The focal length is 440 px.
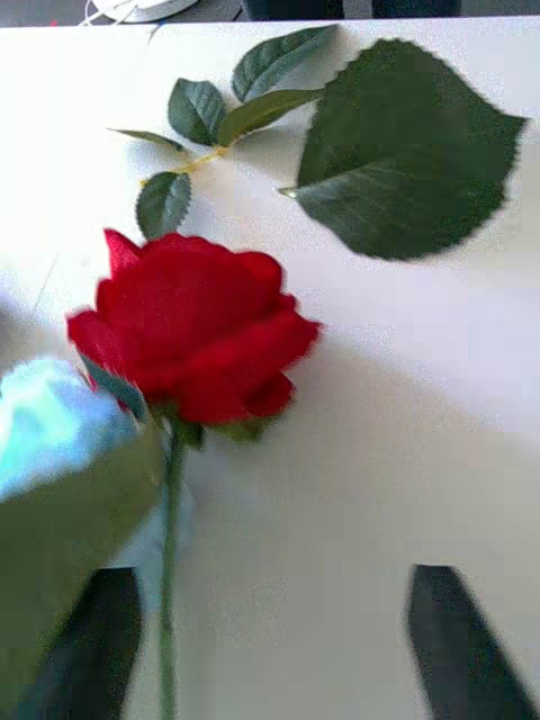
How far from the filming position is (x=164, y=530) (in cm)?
18.2

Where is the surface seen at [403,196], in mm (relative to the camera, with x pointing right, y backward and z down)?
(60, -191, -72)

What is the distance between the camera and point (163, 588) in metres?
0.176

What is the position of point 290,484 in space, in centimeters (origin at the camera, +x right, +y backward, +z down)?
(1.1, -18.1, 5.0)

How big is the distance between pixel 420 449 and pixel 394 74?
15.4 centimetres

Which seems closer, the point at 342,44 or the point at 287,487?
the point at 287,487

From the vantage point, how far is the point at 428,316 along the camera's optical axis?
0.187 meters

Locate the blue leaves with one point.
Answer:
[68, 541]

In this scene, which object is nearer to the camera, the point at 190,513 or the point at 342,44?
the point at 190,513

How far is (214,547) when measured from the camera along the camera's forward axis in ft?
0.593

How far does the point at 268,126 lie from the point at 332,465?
178 mm

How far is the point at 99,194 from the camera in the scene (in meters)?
0.250

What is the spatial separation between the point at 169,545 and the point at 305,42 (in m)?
0.258

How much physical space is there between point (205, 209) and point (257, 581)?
177mm

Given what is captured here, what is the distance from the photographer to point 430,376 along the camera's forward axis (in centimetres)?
18.0

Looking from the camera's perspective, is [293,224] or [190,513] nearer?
[190,513]

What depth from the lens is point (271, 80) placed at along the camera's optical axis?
0.753ft

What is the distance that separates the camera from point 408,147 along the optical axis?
188 mm
